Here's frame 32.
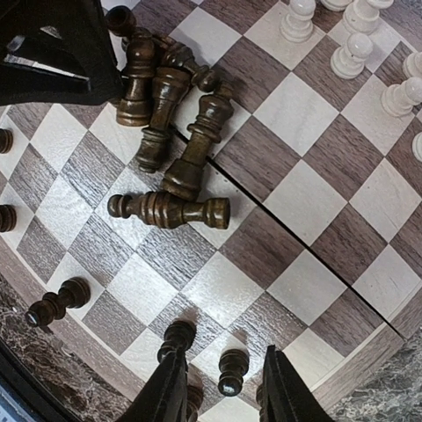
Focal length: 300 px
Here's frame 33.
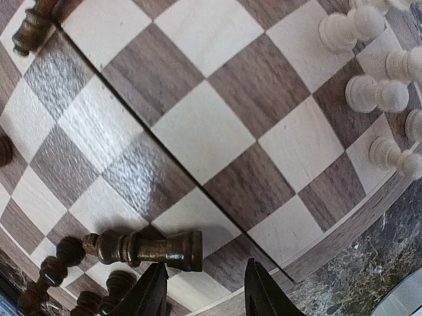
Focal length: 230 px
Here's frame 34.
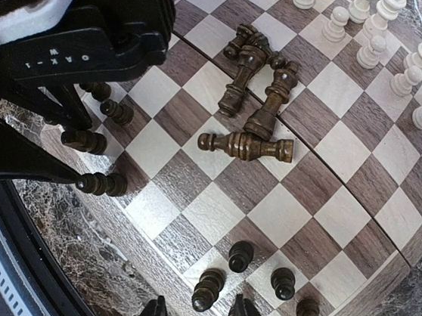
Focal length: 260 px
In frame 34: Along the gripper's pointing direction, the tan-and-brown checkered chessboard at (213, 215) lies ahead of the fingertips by 3.0 in.
